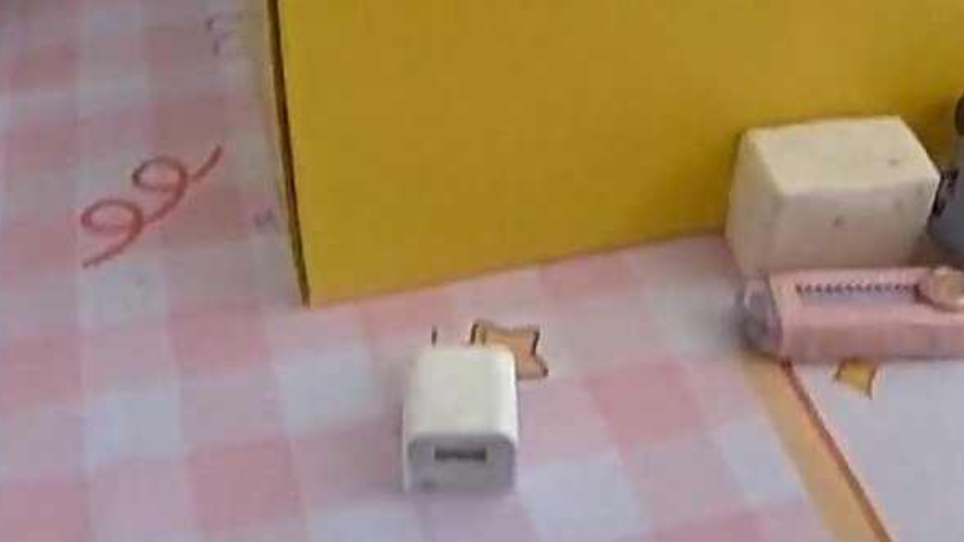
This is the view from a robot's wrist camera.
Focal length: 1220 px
Grasp planning: width of the white charger cube at (828, 187)? Give it in cm. -> 4.2 centimeters
Sanity check: how long is the white charger cube at (828, 187) really? Give it in cm. -> 6.0 centimeters
what is distance between the white charger cube at (828, 187) and the yellow box at (512, 77)
Give it in cm. -> 9.3 centimeters
So how far away from us is the yellow box at (512, 77) in this picture? Give it in cm. -> 30.2 centimeters
